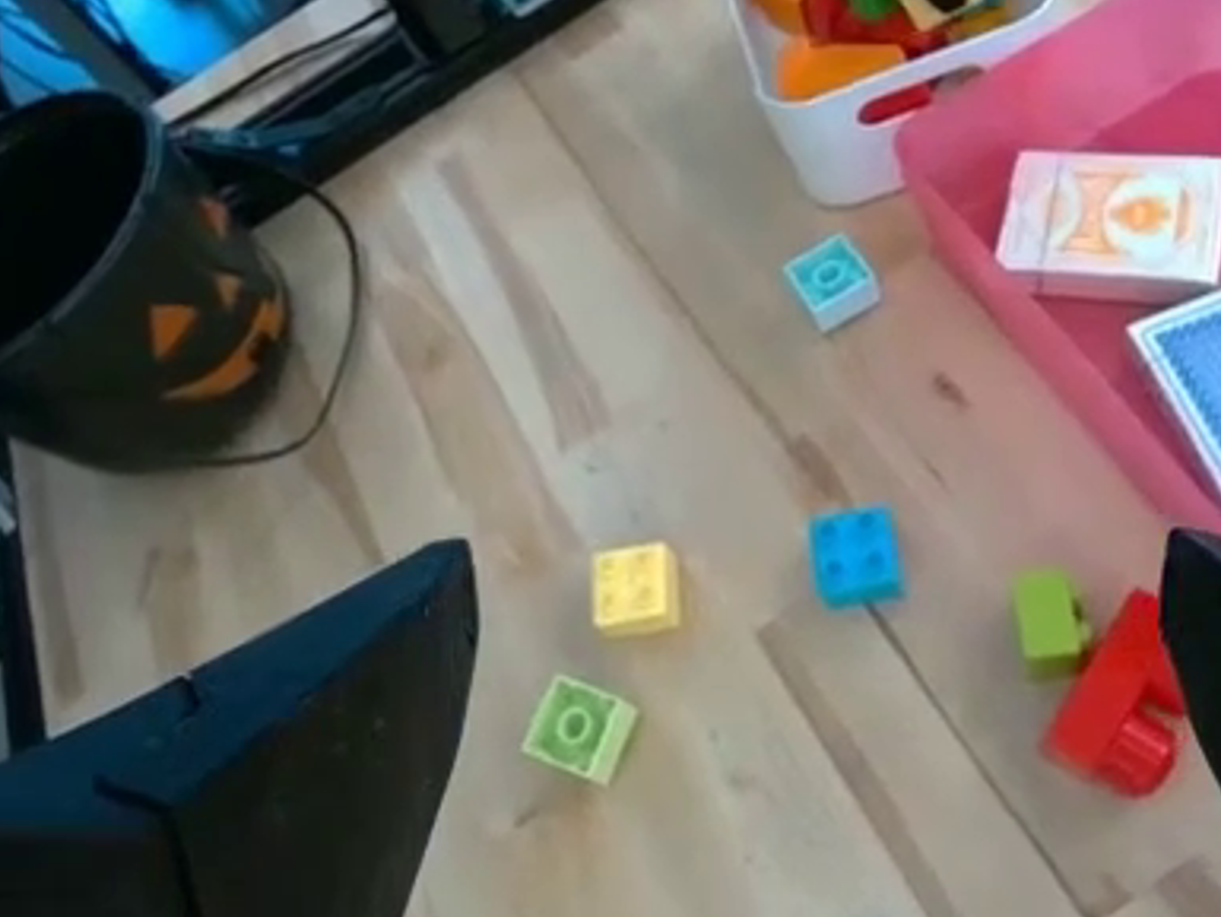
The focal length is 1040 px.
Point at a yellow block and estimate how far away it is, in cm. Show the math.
Position in the image: (635, 579)
Opposite edges: (631, 548), (639, 634)
Size in pixels = √((639 − 631)² + (634 − 548)²) = 86 px
Physical size ≈ 3.5 cm
Depth = focal length × physical size ÷ size in pixels = 1040 × 3.5 ÷ 86 = 42.3 cm
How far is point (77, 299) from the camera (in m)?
0.434
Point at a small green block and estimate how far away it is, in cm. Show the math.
Position in the image: (585, 721)
Opposite edges: (536, 711), (624, 746)
Size in pixels = √((624 − 536)² + (746 − 711)²) = 95 px
Physical size ≈ 3.8 cm
Depth = focal length × physical size ÷ size in pixels = 1040 × 3.8 ÷ 95 = 41.6 cm
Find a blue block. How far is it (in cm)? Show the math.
Position in the image: (854, 540)
Opposite edges: (848, 513), (863, 601)
Size in pixels = √((863 − 848)² + (601 − 513)²) = 89 px
Physical size ≈ 3.5 cm
Depth = focal length × physical size ÷ size in pixels = 1040 × 3.5 ÷ 89 = 40.9 cm
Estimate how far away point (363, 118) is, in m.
0.633
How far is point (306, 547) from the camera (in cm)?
50.9
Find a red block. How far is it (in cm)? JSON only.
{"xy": [1108, 731], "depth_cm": 34.0}
